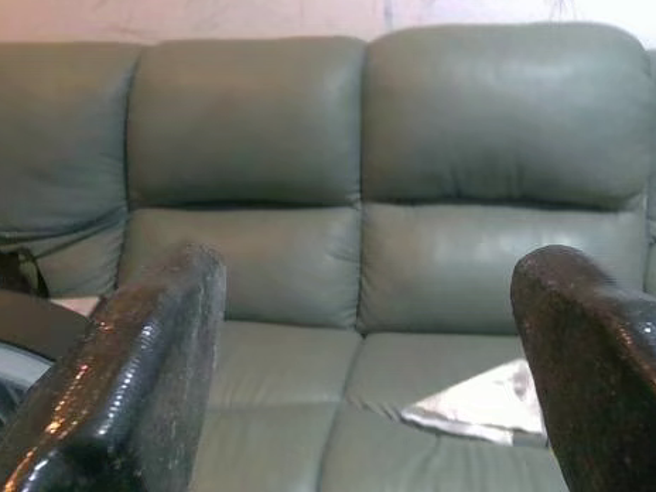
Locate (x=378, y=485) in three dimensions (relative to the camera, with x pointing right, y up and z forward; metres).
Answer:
(0.060, -0.284, 0.683)

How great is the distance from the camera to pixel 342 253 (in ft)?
3.496

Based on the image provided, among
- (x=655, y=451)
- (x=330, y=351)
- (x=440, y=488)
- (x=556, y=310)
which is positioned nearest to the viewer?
(x=655, y=451)

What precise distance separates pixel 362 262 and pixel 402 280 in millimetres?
89

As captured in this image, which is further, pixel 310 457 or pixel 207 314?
pixel 310 457

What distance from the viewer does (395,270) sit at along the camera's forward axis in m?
1.025

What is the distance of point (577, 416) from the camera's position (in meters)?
0.078

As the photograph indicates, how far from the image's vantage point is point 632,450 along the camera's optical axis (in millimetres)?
66

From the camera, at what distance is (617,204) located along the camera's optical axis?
100.1 cm

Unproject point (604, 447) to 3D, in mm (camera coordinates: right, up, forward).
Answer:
(34, -25, 71)

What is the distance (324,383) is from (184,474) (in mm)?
815

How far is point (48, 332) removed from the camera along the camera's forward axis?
30.5cm

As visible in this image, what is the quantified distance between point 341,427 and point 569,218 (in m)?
0.552

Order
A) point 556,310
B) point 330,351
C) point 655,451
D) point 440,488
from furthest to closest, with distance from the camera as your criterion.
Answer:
1. point 330,351
2. point 440,488
3. point 556,310
4. point 655,451

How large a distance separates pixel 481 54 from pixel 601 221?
0.361 m

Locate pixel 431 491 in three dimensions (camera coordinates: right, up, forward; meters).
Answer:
(0.122, -0.286, 0.672)

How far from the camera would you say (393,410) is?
2.672 ft

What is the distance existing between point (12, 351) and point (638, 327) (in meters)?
0.290

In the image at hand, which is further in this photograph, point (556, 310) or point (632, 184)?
point (632, 184)

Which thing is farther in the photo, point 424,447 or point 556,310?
point 424,447

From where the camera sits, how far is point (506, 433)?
781 mm

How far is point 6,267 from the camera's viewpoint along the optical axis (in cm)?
102.2

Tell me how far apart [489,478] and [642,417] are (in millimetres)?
691
